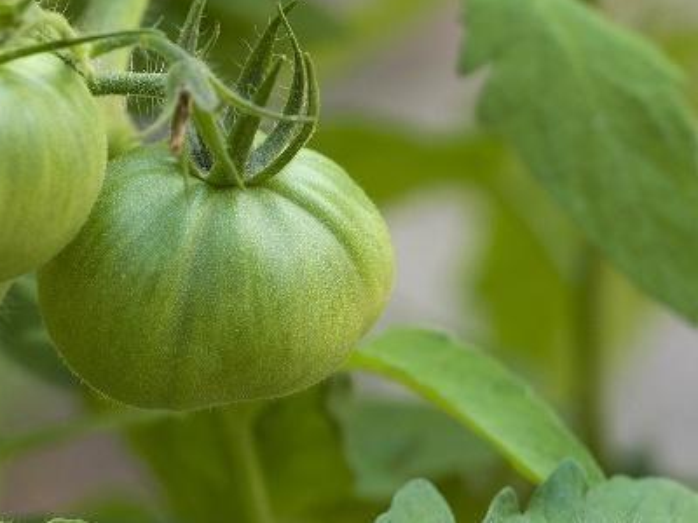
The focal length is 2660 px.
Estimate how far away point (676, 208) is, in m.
0.620
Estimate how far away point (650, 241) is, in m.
0.613
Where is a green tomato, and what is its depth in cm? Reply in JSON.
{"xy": [217, 283], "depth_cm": 44.6}
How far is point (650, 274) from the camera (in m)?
0.608
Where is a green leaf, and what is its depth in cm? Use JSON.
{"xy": [477, 398], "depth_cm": 56.0}
